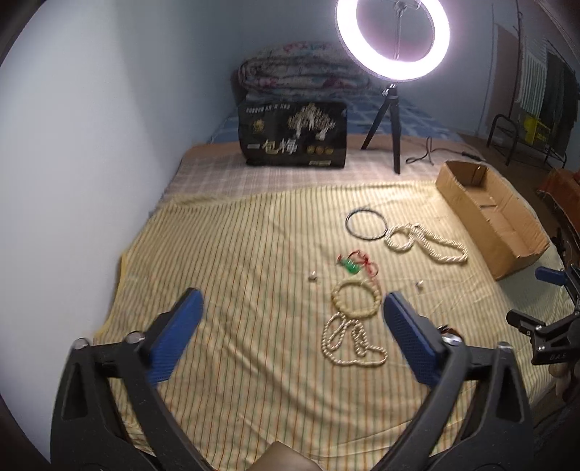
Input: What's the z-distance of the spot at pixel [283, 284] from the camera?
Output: 28.4 centimeters
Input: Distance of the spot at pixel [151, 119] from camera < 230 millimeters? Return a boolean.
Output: false
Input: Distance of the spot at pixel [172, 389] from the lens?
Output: 18.4 centimeters
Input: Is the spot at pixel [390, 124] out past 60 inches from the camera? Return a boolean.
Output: false
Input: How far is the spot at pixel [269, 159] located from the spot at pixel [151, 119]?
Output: 29.5 centimeters
